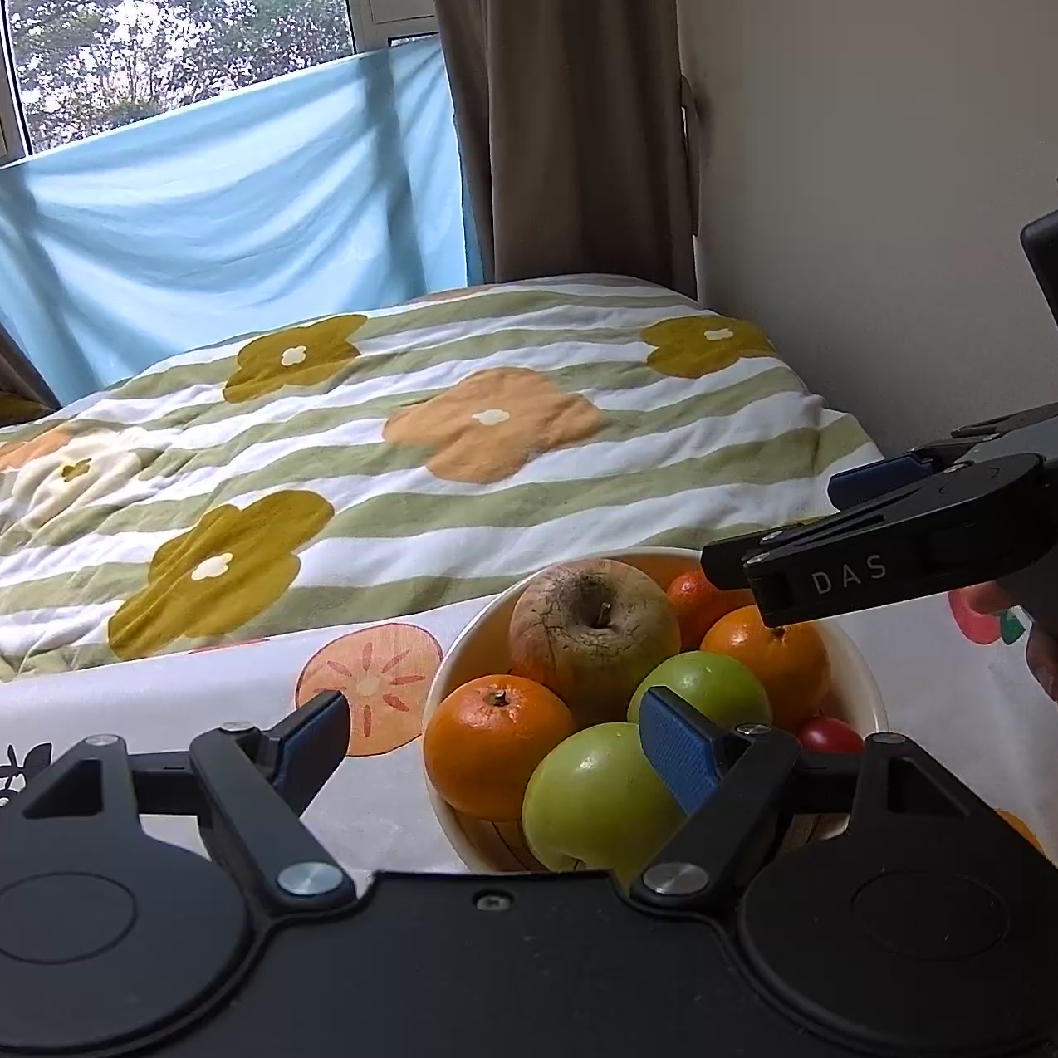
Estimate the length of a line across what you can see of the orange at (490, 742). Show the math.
Actual span: about 5.4 cm
Opposite edges: (451, 804), (530, 681)
Span in the image = sqrt((530 - 451)^2 + (804 - 681)^2) = 146 px
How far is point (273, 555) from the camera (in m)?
0.67
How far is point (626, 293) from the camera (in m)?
1.14
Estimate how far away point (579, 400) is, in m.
0.85
